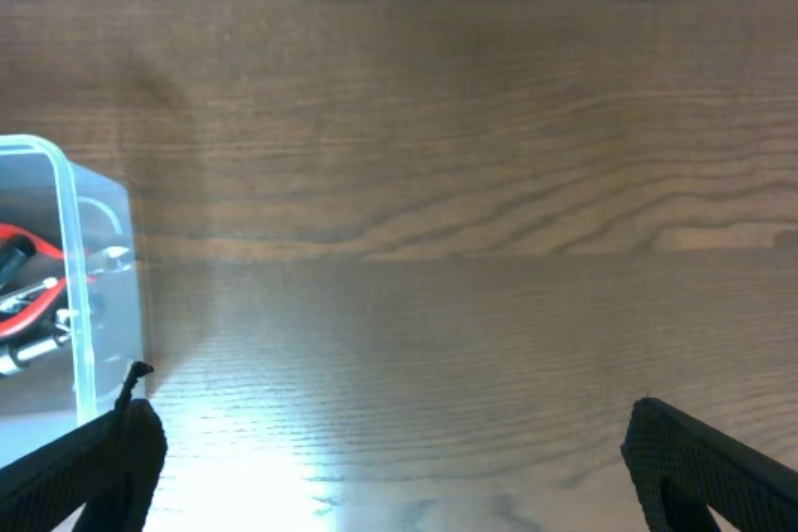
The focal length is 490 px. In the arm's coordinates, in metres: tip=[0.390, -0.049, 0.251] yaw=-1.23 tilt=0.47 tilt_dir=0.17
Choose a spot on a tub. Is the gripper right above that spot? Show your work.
Tub: at (84, 278)
Going straight down, the gripper lands at: (361, 318)
Offset right in the picture: about -0.148 m
Offset up in the picture: about 0.028 m
Picture right, in the arm's axes = (cos(yaw), sin(yaw)) = (cos(-1.23), sin(-1.23)) = (0.334, -0.942)
Picture up, in the arm's axes = (-sin(yaw), cos(yaw)) = (0.942, 0.334)
Move = offset right * picture right + offset up * picture up = -0.148 * (0.334, -0.942) + 0.028 * (0.942, 0.334) = (-0.023, 0.149) m
Target = tip + move = (0.390, -0.049) + (-0.023, 0.149) = (0.367, 0.100) m
Length of the move = sqrt((-0.023)^2 + 0.149^2) = 0.151 m
Lined up (within 0.02 m)? 0.151 >= 0.02, so no
